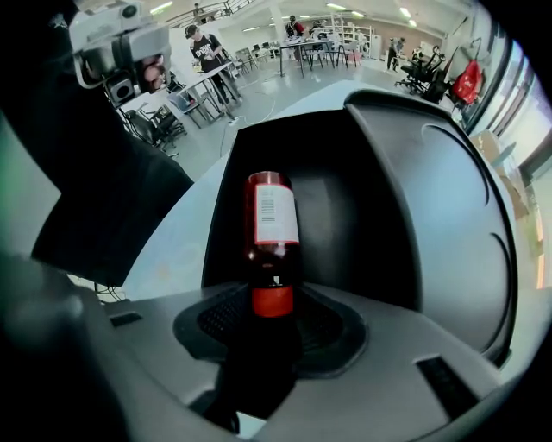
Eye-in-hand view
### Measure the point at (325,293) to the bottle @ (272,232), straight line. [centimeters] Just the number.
5.4

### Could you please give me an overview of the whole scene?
A wide, curved view shows a dark red bottle with a pale label in front of a black open container, with grey gripper parts in the foreground. Behind it is a bright room with tables, chairs and a few people, and there are windows on the right.

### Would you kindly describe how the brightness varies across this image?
The room in the background is brightly lit, while the edges of the frame and parts of the foreground are very dark.

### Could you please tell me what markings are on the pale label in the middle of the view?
The label has small lines of dark print on it and a red edge.

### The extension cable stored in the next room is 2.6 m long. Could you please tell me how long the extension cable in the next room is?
The extension cable in the next room is 2.6 m long.

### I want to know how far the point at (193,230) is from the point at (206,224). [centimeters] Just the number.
2.4

